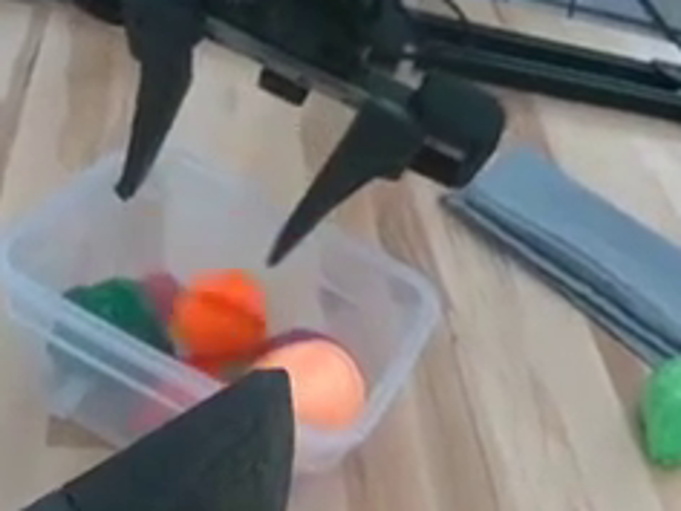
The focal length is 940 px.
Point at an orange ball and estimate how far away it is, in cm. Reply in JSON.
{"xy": [318, 365], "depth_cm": 38.6}
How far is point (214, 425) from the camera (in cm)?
8.8
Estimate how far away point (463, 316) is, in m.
0.567
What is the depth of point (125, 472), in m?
0.077
